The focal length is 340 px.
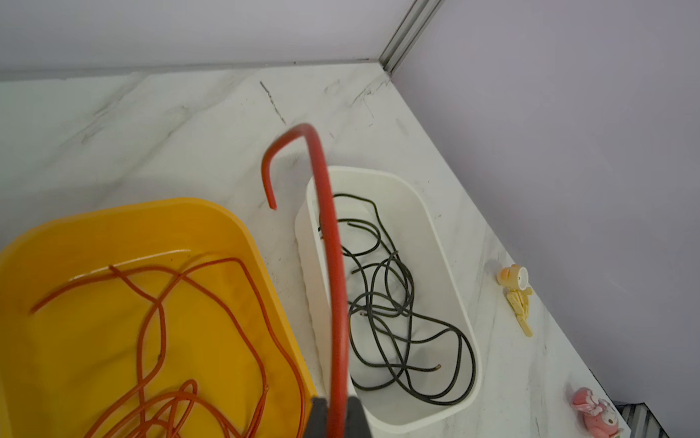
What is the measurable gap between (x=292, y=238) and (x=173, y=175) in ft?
0.443

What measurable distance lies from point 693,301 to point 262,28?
69.9 cm

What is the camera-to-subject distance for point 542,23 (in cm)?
52.4

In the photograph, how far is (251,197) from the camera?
0.373m

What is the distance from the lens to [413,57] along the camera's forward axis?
2.233 ft

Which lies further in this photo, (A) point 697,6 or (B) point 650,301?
(B) point 650,301

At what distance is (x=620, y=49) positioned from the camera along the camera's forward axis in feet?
1.546

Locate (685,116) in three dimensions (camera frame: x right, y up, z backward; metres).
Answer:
(0.425, 0.121, -0.447)

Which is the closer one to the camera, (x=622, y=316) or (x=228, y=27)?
(x=228, y=27)

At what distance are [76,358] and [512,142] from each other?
0.636m

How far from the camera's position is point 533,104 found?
561 mm

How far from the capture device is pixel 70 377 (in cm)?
22.7

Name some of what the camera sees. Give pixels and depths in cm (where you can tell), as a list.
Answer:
- pink toy (595, 414): 46.0 cm
- yellow toy (516, 289): 50.5 cm
- yellow bin (74, 242): 23.0 cm
- white bin (417, 221): 41.9 cm
- red cable (337, 295)

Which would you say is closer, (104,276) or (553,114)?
(104,276)

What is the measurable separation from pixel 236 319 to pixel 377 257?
189mm

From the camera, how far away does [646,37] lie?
1.482 feet

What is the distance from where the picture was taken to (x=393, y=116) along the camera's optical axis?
592 mm

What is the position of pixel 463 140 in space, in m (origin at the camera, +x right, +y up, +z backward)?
(0.215, 0.139, -0.659)
